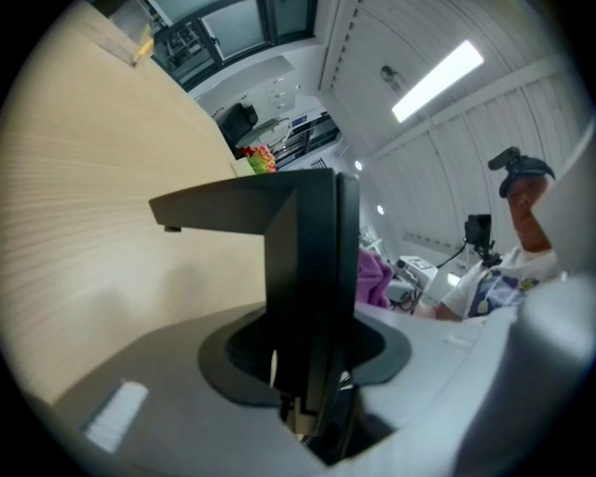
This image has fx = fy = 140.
Question: Out of pixel column 176, row 243 and pixel column 351, row 187, which one is the farther away?
Answer: Pixel column 176, row 243.

Question: i need the depth for pixel column 256, row 265
Answer: 33.3 cm.

Question: Pixel column 426, row 257 — depth?
Answer: 234.6 cm.

Question: distance pixel column 426, row 257 and pixel column 372, row 174
Answer: 210.1 cm.

Question: Give me the difference in range between pixel column 372, row 174 and pixel column 304, row 228, the first being farther.
Answer: 255.9 cm.

Question: Camera-to-pixel column 223, row 269 range?
Answer: 21.0 cm.

